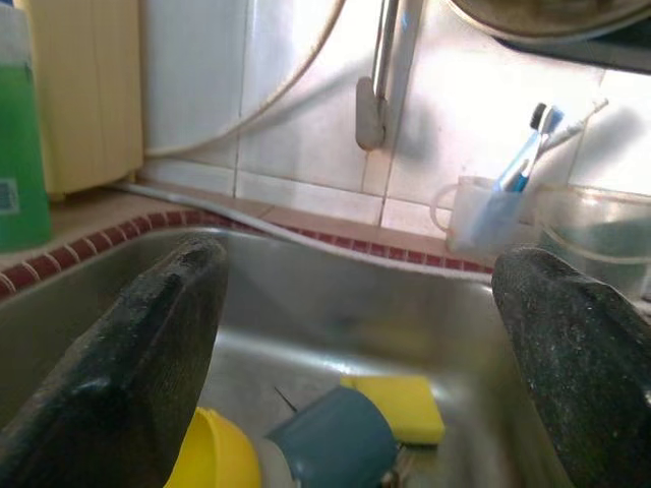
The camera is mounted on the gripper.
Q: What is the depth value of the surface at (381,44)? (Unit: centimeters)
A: 41.3 centimetres
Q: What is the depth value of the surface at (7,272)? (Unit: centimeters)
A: 28.7 centimetres
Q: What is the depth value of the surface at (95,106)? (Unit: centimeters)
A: 40.8 centimetres
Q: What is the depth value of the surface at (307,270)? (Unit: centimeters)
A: 44.1 centimetres
